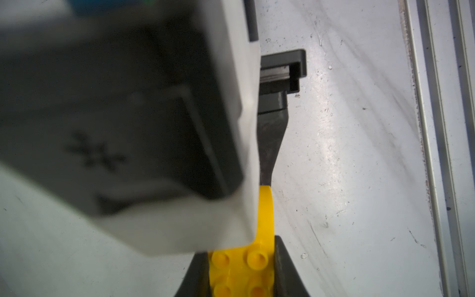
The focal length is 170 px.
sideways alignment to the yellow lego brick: 2 millimetres to the left
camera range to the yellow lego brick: 73 millimetres
